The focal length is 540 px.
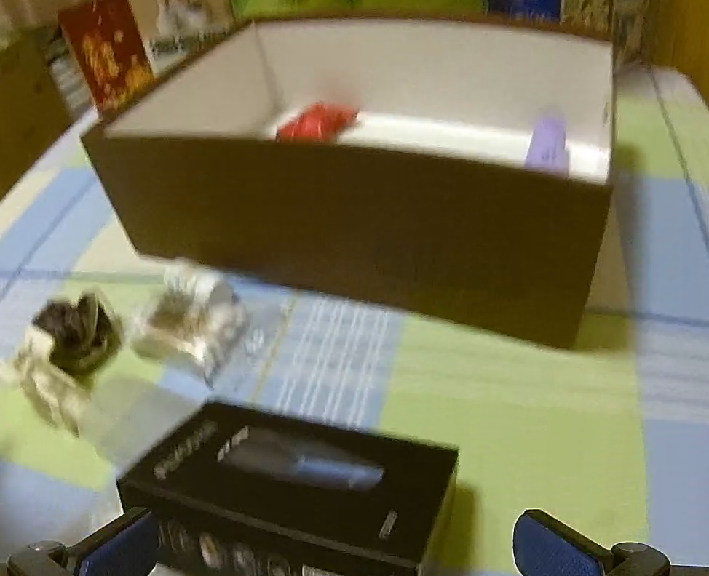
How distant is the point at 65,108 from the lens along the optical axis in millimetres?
1282

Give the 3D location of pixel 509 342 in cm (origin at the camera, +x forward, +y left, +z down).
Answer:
(31.1, -9.2, 3.1)

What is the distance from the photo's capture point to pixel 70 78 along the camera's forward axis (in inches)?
50.71

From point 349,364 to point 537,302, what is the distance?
0.11m

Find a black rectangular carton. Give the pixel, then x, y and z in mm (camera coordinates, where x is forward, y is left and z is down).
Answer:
(290, 505), at (187, 23, 79)

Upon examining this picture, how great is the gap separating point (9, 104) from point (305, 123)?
1.00m

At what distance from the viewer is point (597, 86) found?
0.40m

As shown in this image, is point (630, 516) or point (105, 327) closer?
point (630, 516)

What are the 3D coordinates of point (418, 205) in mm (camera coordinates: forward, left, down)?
(273, -32, -42)

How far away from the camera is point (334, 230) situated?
30.9 cm

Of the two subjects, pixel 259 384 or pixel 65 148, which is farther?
pixel 65 148

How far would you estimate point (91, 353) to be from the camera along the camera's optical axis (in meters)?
0.33

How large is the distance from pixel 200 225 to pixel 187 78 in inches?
6.25

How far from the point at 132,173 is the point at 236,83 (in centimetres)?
18.9

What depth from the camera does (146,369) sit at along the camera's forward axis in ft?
1.09

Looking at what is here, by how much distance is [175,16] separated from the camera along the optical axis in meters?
0.55

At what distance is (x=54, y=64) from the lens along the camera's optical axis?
1.23m

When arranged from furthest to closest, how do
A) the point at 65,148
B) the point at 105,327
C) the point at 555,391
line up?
the point at 65,148 → the point at 105,327 → the point at 555,391
